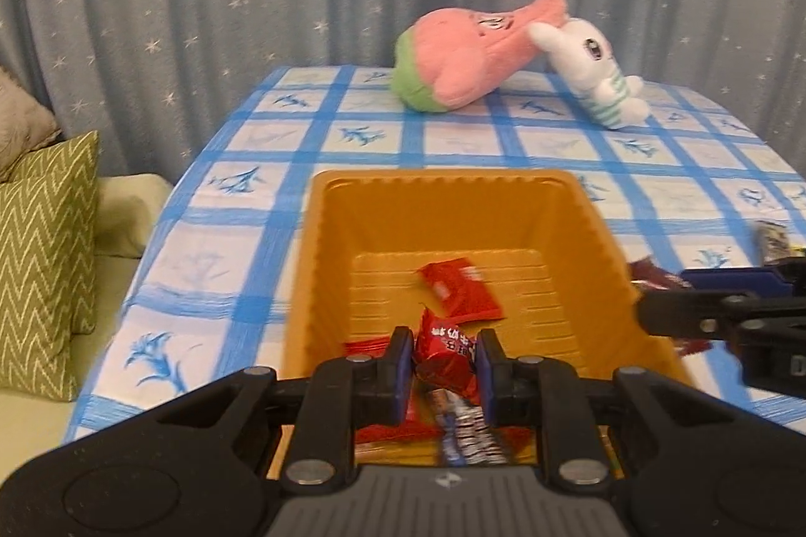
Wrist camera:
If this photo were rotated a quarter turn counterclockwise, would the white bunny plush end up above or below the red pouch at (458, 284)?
Above.
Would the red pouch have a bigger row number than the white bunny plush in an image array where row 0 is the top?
Yes.
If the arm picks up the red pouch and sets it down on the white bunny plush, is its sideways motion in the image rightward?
Yes.
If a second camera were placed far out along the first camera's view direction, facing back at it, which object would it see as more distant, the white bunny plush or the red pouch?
The red pouch.
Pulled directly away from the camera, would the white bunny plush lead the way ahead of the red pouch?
Yes.
